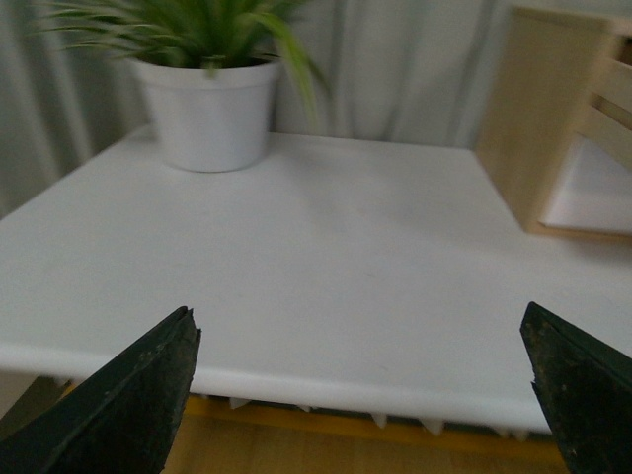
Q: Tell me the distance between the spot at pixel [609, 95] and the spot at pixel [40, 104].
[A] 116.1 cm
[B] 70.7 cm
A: B
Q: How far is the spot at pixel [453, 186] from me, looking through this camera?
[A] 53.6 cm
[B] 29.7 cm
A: A
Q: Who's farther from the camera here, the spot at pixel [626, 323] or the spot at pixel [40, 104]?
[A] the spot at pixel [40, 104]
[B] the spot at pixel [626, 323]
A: A
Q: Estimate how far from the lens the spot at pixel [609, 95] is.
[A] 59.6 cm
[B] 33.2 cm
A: B
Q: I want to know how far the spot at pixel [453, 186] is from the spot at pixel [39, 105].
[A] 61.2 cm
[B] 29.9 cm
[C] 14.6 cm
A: A
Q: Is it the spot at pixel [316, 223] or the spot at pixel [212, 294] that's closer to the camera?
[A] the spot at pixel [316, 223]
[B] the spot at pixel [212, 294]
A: B
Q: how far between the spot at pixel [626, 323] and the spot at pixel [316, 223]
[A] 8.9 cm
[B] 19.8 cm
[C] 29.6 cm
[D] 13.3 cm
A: C
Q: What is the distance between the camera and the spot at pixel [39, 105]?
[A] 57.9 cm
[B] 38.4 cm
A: A
